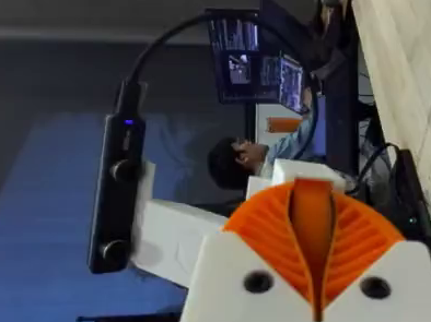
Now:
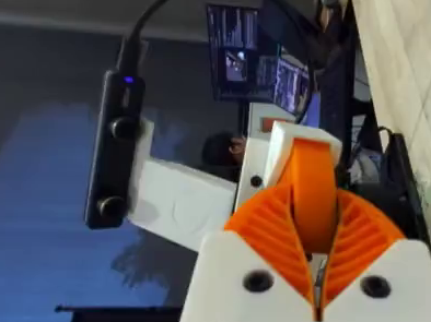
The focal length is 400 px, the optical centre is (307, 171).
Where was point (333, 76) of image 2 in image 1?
[336, 82]
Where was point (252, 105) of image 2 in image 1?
[258, 106]
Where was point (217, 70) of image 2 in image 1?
[220, 74]
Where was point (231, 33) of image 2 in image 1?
[232, 36]
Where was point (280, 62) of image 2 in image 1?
[283, 62]
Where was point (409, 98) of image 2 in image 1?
[415, 114]
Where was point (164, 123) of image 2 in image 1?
[172, 128]
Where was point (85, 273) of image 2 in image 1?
[103, 282]
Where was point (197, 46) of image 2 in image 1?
[199, 48]
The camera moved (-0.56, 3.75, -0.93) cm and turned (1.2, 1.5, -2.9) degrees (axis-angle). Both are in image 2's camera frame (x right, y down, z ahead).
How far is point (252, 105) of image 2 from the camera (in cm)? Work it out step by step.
Match in image 1: (258, 106)
Lens distortion: small
Without the rotation = (258, 106) rotated by (-1.2, -1.5, 2.9) degrees = (251, 112)
Parallax in y = 112 − 105 = 7 px, too small to triangulate
Depth ≈ 234.0 cm
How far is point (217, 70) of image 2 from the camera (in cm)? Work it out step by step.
Match in image 1: (220, 74)
Lens distortion: small
Without the rotation = (220, 74) rotated by (-1.2, -1.5, 2.9) degrees = (214, 78)
Parallax in y = 78 − 70 = 8 px, too small to triangulate
Depth ≈ 187.7 cm
